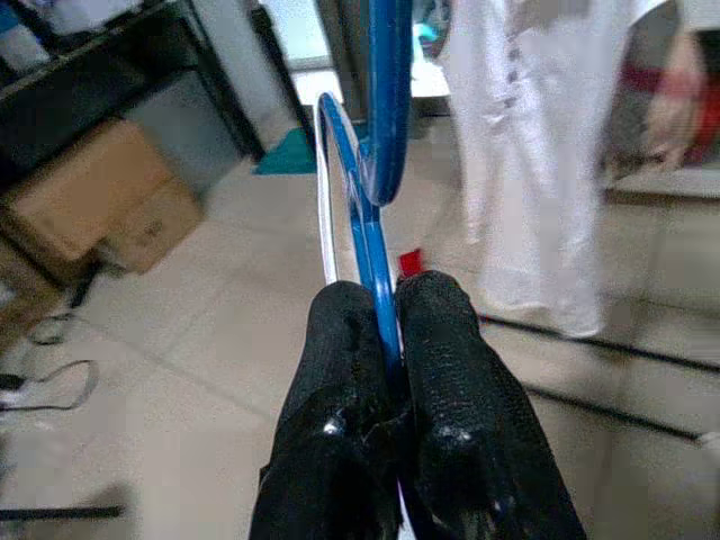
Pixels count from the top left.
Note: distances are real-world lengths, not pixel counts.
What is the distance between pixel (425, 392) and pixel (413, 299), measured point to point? 2.1 centimeters
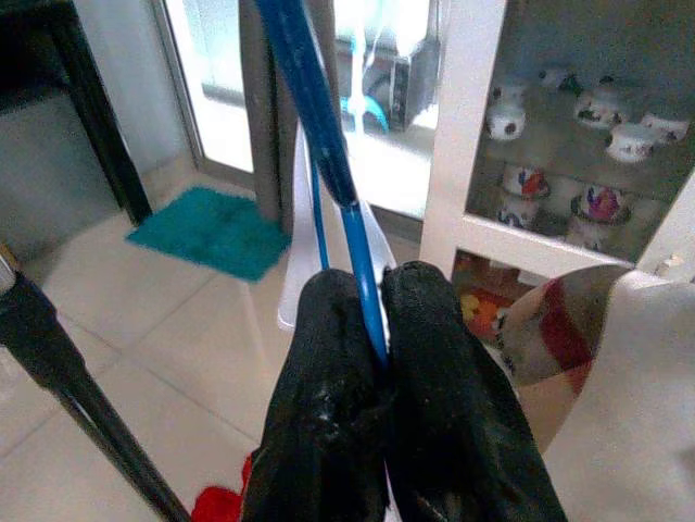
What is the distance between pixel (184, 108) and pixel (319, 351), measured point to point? 141.7 centimeters
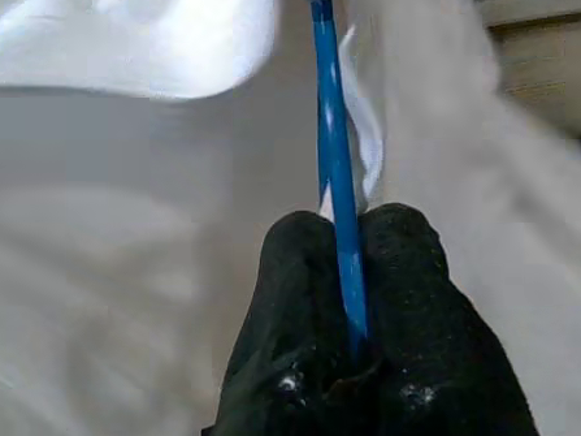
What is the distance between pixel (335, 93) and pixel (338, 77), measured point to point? 0.4 centimeters
